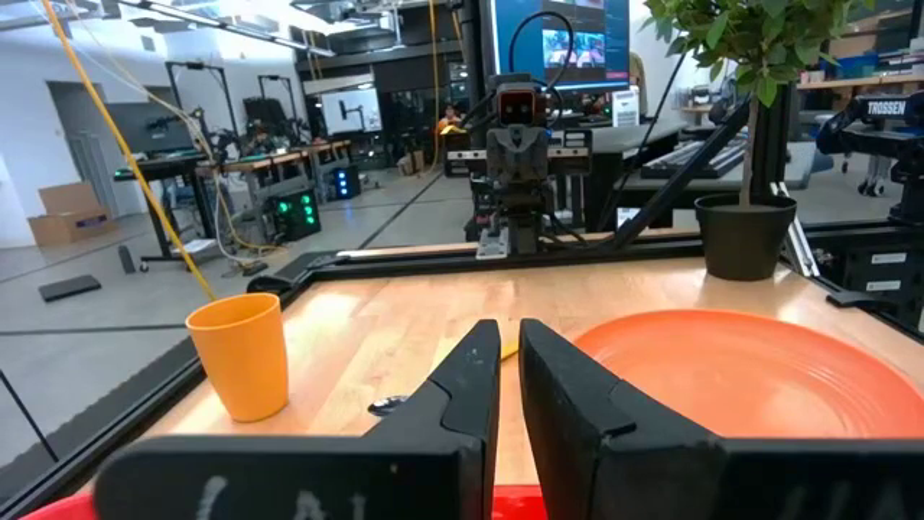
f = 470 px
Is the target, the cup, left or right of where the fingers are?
left
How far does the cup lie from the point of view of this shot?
40.7 centimetres
